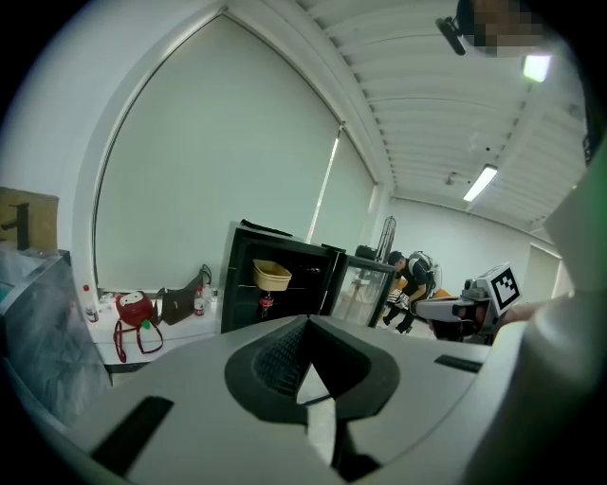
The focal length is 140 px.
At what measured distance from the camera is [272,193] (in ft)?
3.723

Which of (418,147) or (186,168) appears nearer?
(186,168)

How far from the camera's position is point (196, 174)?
0.696 meters

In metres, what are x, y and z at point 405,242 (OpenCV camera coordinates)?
(2.452, -0.049, 3.098)

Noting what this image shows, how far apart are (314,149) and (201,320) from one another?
1.759 meters

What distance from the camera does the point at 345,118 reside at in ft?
4.683

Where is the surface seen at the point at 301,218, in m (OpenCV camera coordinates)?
(-0.043, -0.265, 1.458)

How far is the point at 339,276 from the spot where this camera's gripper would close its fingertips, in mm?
430

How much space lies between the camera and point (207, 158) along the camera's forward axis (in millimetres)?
708

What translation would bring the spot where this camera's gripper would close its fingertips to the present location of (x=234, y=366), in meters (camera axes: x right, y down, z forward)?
(-0.037, -0.003, -0.065)

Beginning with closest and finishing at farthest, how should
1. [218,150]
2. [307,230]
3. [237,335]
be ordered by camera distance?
[237,335] < [218,150] < [307,230]

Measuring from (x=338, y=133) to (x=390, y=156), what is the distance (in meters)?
1.402

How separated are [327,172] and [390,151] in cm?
159.2

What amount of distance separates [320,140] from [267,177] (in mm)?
799

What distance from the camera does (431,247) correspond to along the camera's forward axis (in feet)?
8.929

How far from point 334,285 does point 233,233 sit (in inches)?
15.40

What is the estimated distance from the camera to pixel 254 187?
3.297 feet

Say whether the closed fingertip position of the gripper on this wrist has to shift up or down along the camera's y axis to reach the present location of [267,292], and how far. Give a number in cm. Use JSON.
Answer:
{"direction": "down", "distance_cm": 15.4}

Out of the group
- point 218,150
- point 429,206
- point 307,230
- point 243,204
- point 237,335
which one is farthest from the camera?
point 429,206

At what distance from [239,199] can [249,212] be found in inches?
5.10

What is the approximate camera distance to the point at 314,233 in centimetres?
167.2

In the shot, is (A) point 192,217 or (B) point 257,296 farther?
(A) point 192,217

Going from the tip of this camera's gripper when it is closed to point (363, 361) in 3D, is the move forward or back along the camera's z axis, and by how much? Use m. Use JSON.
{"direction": "back", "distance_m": 0.056}

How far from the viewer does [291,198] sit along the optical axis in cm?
129.4

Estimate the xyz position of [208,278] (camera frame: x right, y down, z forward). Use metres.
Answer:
(-0.670, 0.242, 0.864)

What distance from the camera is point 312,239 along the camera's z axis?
1675mm

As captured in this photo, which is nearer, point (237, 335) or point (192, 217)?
point (237, 335)
